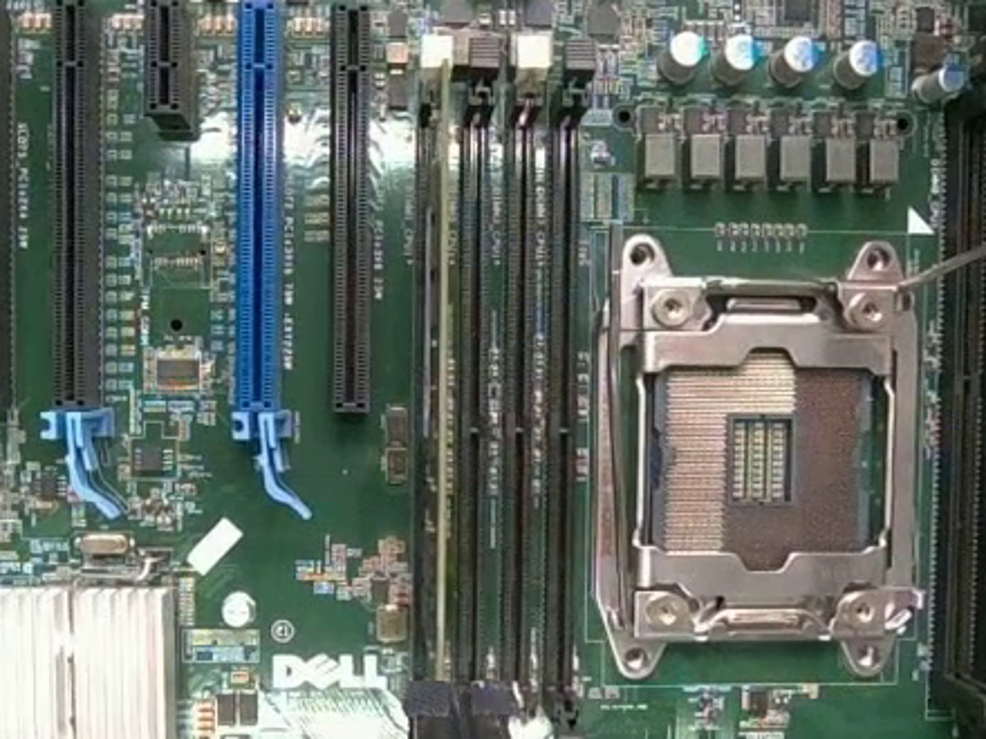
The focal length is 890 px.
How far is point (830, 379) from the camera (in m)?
0.204
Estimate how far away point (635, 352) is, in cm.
20.3
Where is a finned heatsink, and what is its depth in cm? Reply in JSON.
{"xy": [68, 681], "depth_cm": 19.4}
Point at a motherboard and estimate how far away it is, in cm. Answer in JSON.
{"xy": [341, 545], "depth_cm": 20.4}
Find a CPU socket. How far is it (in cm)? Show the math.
Position in the image: (765, 448)
Opposite edges: (755, 282), (759, 640)
Size in pixels = sqrt((759 - 755)**2 + (640 - 282)**2) = 358 px
Actual size ~ 8.2 cm
Depth = focal length * actual size / size in pixels = 890 * 8.2 / 358 = 20.4 cm
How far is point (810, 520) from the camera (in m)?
0.205
